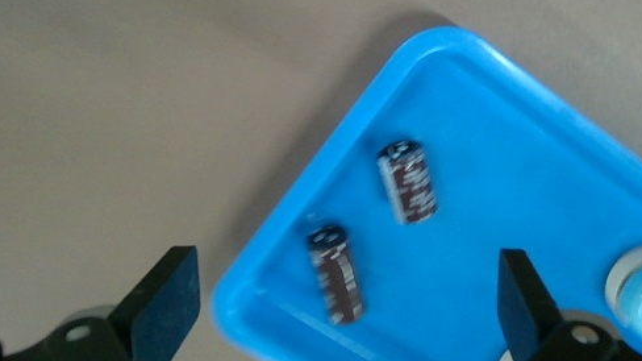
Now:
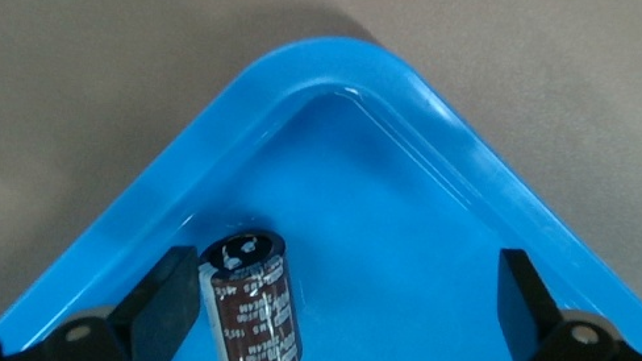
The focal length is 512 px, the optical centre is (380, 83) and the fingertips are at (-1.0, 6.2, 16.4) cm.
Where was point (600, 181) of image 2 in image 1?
[599, 87]
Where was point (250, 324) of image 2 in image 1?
[410, 185]
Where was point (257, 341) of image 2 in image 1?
[414, 194]
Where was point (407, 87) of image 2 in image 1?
[478, 47]
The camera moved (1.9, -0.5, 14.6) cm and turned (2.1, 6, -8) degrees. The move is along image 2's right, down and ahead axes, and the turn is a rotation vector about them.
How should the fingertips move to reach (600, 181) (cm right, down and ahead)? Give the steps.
In image 1: (599, 87)
Lens distortion: small
With the camera's turn undone = (599, 87) rotated by (-2.1, -6, 8) degrees = (535, 131)
Disparity in x = 535 - 600 = -65 px
Pixels from centre = 535 - 380 = 155 px
Depth = (focal length * move right - pixels from centre * move ahead) / disparity = (512 * 1.9 - 155 * 14.6) / (-65) = (972.8 - 2263) / (-65) = -1290.2 / (-65) = 19.8 cm
Right of the camera = (x - centre x) * depth / focal length = (600 - 380) * 19.8 / 512 = 8.5 cm
Down from the camera = (y - centre y) * depth / focal length = (181 - 83) * 19.8 / 512 = 3.8 cm
From the fingertips = (right, down, depth) - fingertips = (8.5, 3.8, 19.8) - (-1.0, 6.2, 16.4) = (9.5, -2.4, 3.4) cm
Between the fingers? no
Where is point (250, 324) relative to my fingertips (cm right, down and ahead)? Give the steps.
In image 1: (410, 185)
Lens distortion: small
With the camera's turn undone = (410, 185) rotated by (-2.1, -6, 8) degrees = (341, 204)
Disparity in y = 204 - 324 = -120 px
Pixels from centre = 204 - 83 = 121 px
Depth = (focal length * move down - pixels from centre * move ahead) / disparity = (512 * (-0.5) - 121 * 14.6) / (-120) = (-256 - 1766.6) / (-120) = -2022.6 / (-120) = 16.9 cm
Right of the camera = (x - centre x) * depth / focal length = (250 - 380) * 16.9 / 512 = -4.3 cm
Down from the camera = (y - centre y) * depth / focal length = (324 - 83) * 16.9 / 512 = 8.0 cm
From the fingertips = (right, down, depth) - fingertips = (-4.3, 8.0, 16.9) - (-1.0, 6.2, 16.4) = (-3.3, 1.8, 0.5) cm
Between the fingers? maybe
